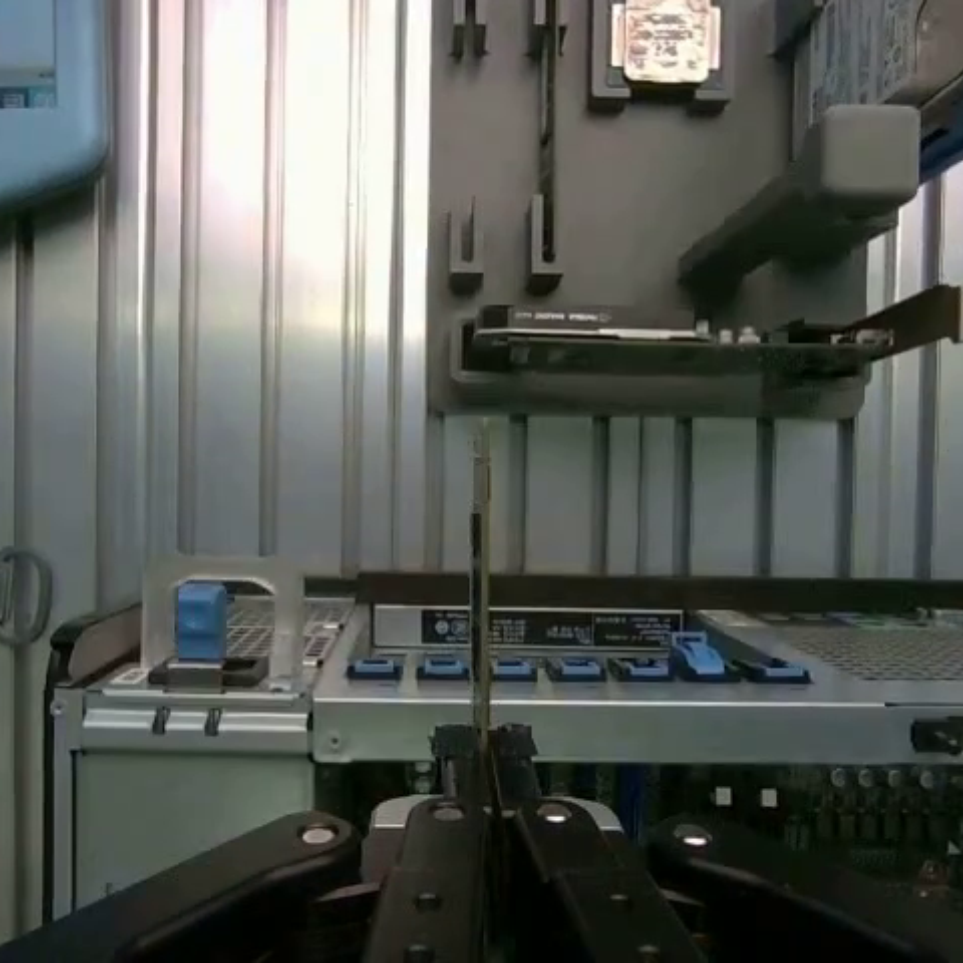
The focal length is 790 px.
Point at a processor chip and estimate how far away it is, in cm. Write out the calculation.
Pixel: (669, 35)
Edge pixels: (622, 42), (719, 42)
Span in the image = 719 - 622 = 97 px
Physical span ≈ 4.4 cm
Distance from the camera = focal length · physical span / span in the image = 790 · 4.4 / 97 = 35.8 cm
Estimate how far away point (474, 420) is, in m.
0.378
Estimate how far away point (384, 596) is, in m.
0.364
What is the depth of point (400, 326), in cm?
37.7
